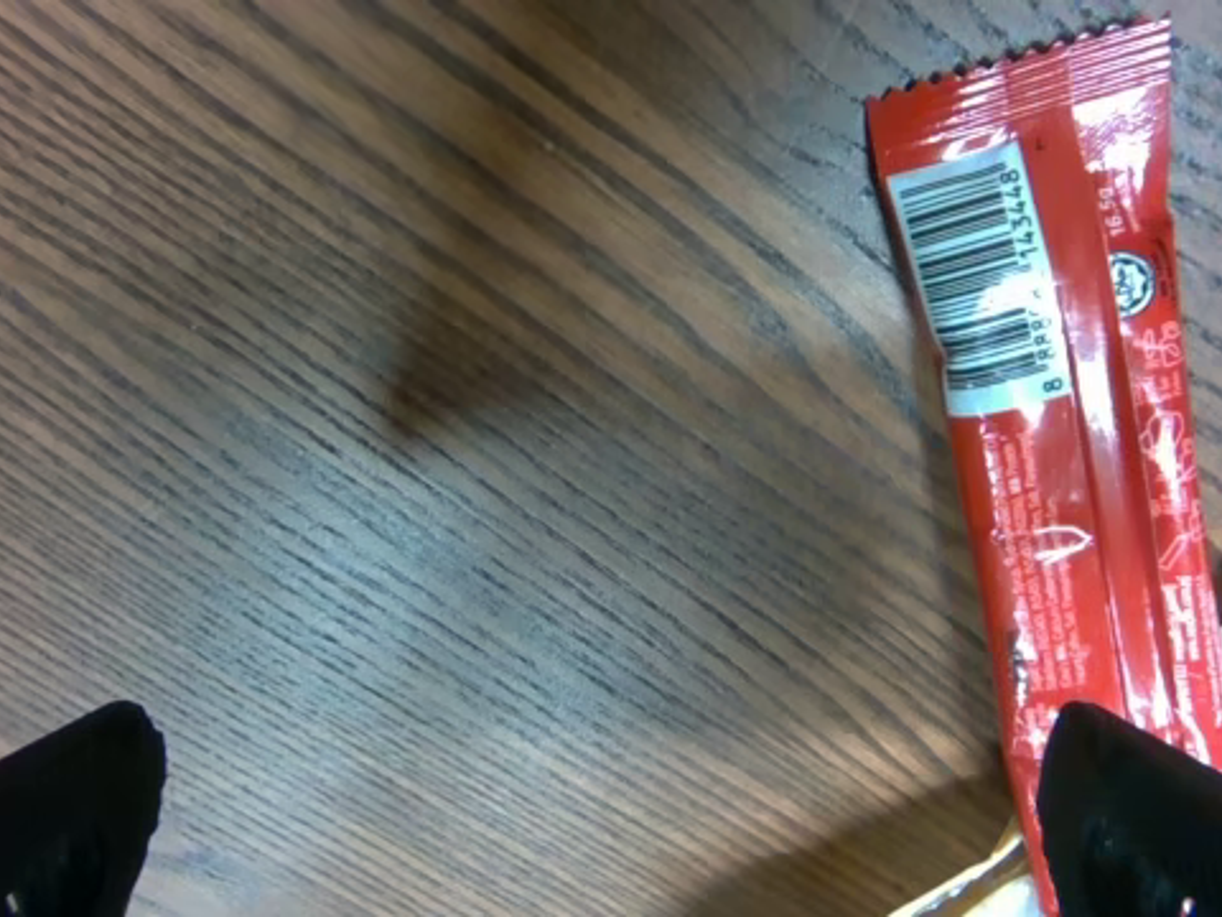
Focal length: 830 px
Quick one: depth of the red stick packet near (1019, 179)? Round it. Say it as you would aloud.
four inches
